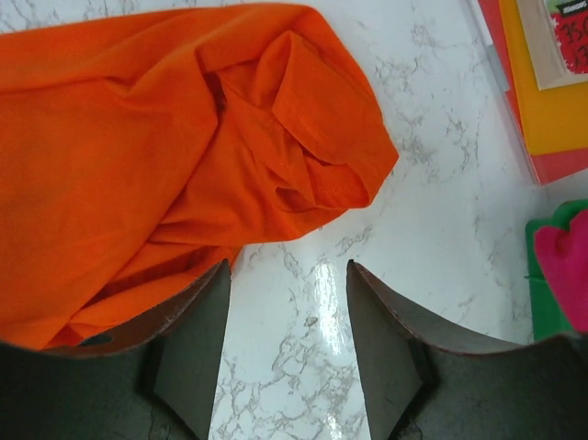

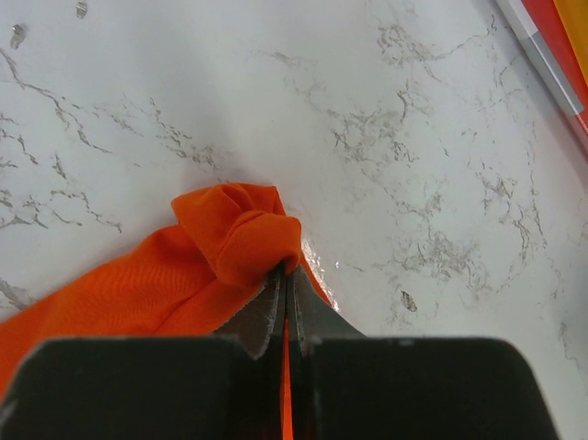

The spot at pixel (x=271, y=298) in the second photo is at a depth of 103 millimeters.
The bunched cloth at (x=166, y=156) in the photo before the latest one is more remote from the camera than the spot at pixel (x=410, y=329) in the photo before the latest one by 211 millimeters.
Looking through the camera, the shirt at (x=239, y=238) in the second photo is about 140 millimeters away.
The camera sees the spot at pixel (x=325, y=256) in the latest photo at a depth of 167 millimeters.
